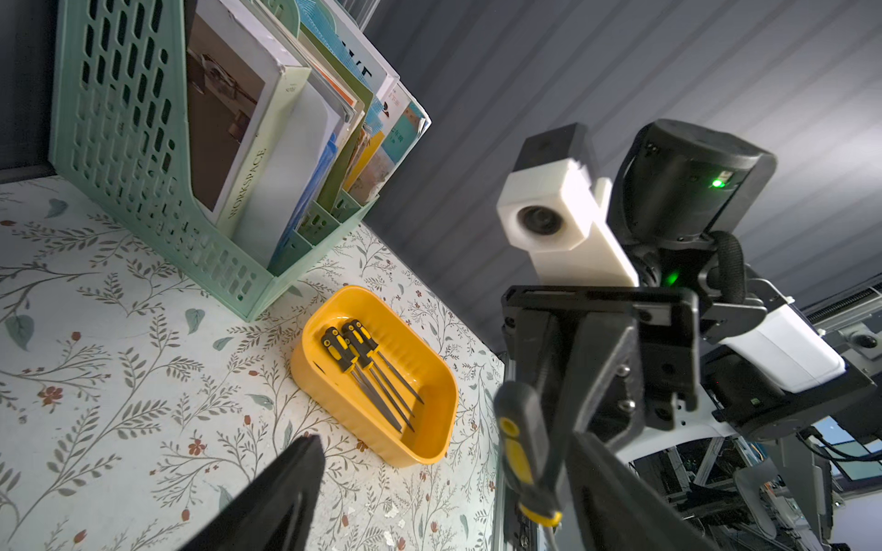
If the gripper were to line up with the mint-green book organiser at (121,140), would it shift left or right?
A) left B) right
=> A
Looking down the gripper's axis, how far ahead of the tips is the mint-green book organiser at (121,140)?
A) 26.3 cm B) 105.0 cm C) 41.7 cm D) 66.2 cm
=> A
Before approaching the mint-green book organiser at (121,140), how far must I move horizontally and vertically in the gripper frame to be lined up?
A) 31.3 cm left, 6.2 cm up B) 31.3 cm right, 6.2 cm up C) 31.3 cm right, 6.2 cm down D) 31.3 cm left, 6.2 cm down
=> A
